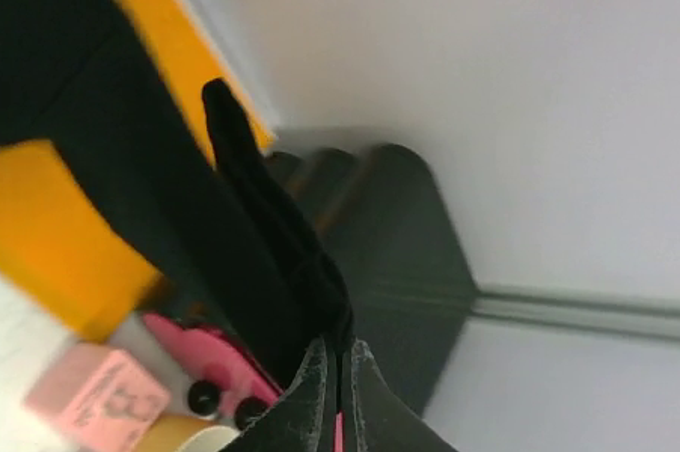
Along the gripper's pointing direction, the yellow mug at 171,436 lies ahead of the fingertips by 3.9 in.
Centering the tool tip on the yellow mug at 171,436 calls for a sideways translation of 4.7 in to the left.
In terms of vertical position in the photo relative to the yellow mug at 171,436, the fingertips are further up.
